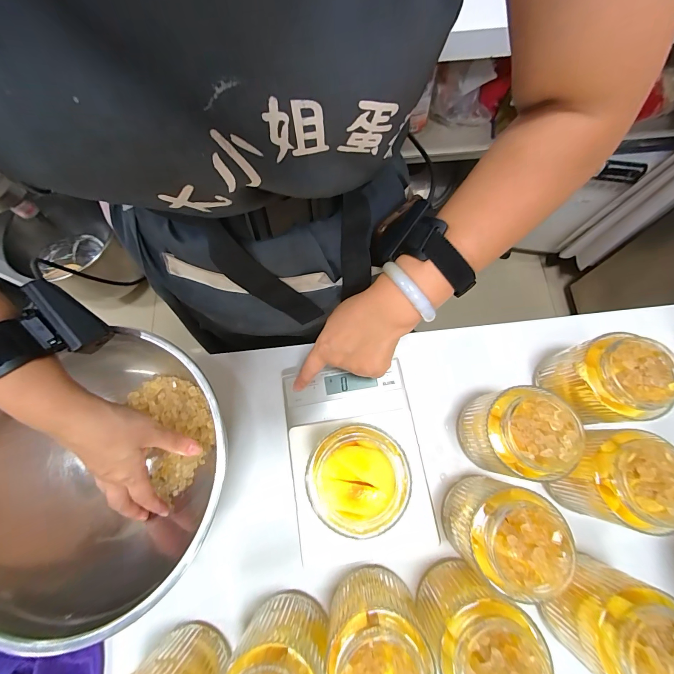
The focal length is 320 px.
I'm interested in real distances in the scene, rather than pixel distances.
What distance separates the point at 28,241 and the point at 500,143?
137.4 centimetres

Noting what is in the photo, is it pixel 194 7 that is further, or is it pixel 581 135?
pixel 581 135

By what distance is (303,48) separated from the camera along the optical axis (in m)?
0.153

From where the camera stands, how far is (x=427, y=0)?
0.162 m

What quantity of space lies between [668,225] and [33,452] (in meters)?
1.465

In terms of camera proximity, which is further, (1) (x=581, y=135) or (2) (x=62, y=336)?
(2) (x=62, y=336)

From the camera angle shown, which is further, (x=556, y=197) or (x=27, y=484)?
(x=27, y=484)

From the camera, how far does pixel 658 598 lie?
27.1 centimetres

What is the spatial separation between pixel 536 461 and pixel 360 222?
0.266 m

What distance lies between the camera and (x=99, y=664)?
33.5cm

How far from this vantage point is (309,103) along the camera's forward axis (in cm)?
17.4

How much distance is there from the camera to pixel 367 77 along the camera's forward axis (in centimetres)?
17.2

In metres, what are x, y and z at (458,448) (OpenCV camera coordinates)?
(0.146, 0.133, 0.387)

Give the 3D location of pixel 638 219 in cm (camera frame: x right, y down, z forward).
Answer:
(90.7, -35.3, 97.6)

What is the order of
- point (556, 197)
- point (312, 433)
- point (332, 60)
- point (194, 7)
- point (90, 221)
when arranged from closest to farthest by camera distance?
point (194, 7)
point (332, 60)
point (556, 197)
point (312, 433)
point (90, 221)

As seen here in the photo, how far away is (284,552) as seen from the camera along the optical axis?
351 mm

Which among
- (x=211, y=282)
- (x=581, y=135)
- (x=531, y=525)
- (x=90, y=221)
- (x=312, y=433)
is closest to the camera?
(x=581, y=135)

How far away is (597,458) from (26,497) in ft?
1.857

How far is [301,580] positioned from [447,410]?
0.252m

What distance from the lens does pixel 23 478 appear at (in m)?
0.336

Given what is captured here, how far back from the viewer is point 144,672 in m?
0.279

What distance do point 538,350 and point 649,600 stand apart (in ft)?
0.828

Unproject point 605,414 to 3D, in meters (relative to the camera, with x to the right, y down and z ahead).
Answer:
(0.264, 0.076, 0.318)
